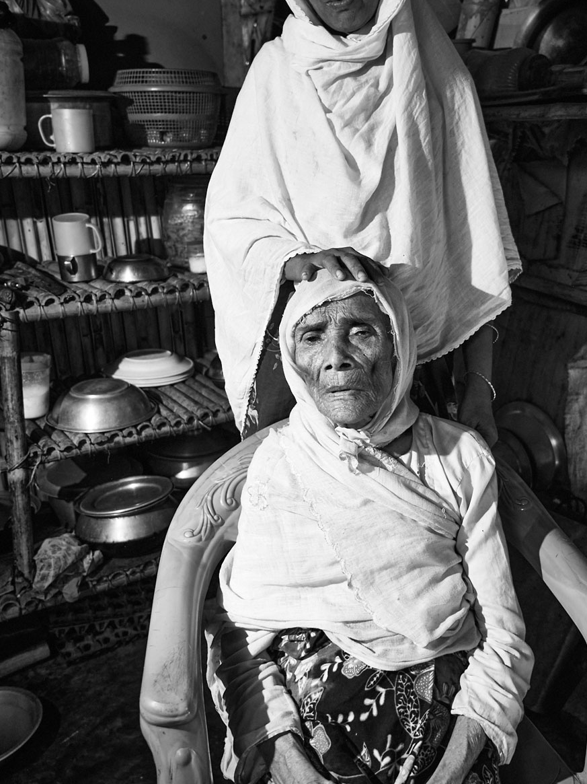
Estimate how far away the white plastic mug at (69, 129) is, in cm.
262.9
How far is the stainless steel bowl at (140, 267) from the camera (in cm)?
290.6
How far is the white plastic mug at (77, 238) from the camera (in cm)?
281.6
